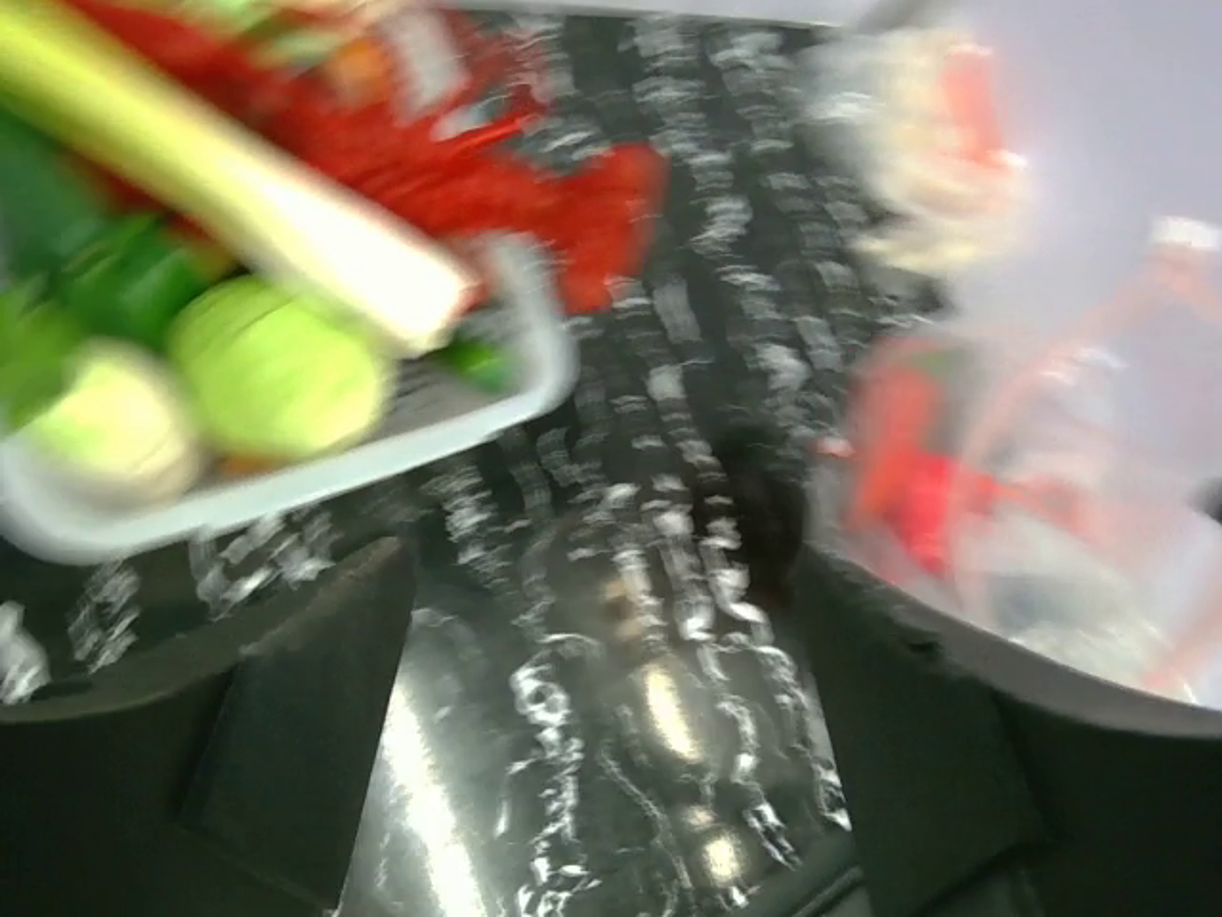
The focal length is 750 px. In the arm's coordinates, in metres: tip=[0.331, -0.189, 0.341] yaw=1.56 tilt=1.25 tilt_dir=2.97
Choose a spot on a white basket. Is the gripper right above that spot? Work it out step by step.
White basket: at (65, 524)
Where the gripper would land: (352, 668)
Offset right in the image ≈ -0.132 m
Offset up in the image ≈ 0.043 m
Image right, in the arm's axes = (cos(yaw), sin(yaw)) = (cos(1.56), sin(1.56)) = (0.011, 1.000)
Image up, in the arm's axes = (-sin(yaw), cos(yaw)) = (-1.000, 0.011)
Move = offset right × image right + offset up × image up = -0.132 × (0.011, 1.000) + 0.043 × (-1.000, 0.011) = (-0.044, -0.132) m
Target = tip + move = (0.331, -0.189) + (-0.044, -0.132) = (0.287, -0.321) m
Length of the move = √((-0.044)² + (-0.132)²) = 0.139 m
Lined up (within 0.02 m)? 0.139 ≥ 0.02, so no
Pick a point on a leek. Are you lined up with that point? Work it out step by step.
Leek: at (69, 77)
Where the gripper would land: (352, 668)
Offset right in the image ≈ -0.165 m
Offset up in the image ≈ 0.223 m
Image right, in the arm's axes = (cos(yaw), sin(yaw)) = (cos(1.56), sin(1.56)) = (0.011, 1.000)
Image up, in the arm's axes = (-sin(yaw), cos(yaw)) = (-1.000, 0.011)
Move = offset right × image right + offset up × image up = -0.165 × (0.011, 1.000) + 0.223 × (-1.000, 0.011) = (-0.225, -0.163) m
Target = tip + move = (0.331, -0.189) + (-0.225, -0.163) = (0.106, -0.352) m
Length of the move = √((-0.225)² + (-0.163)²) = 0.278 m
Lined up (within 0.02 m)? 0.278 ≥ 0.02, so no
